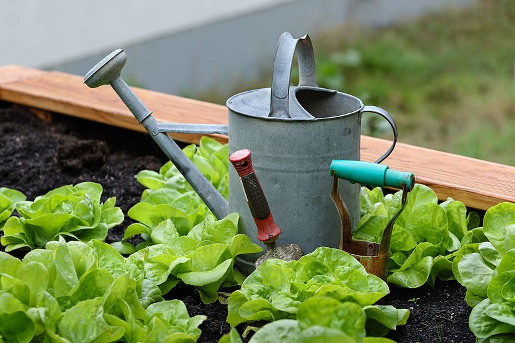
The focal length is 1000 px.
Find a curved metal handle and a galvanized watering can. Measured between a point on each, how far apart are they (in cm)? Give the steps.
Curved metal handle: pixel (286, 70), depth ≈ 137.7 cm
Galvanized watering can: pixel (272, 143), depth ≈ 141.8 cm
Difference across the image ≈ 10.1 cm
Depth difference = 141.8 − 137.7 = 4.1 cm
Straight-line distance = √(difference across the image² + depth difference²) = √(10.1² + 4.1²) = 10.9 cm
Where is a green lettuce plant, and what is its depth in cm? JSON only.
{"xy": [309, 283], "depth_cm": 133.8}
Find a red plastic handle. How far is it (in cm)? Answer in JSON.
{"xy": [255, 196], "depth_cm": 138.3}
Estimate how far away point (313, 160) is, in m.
1.422
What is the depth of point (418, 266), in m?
1.490
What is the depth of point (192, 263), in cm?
143.6
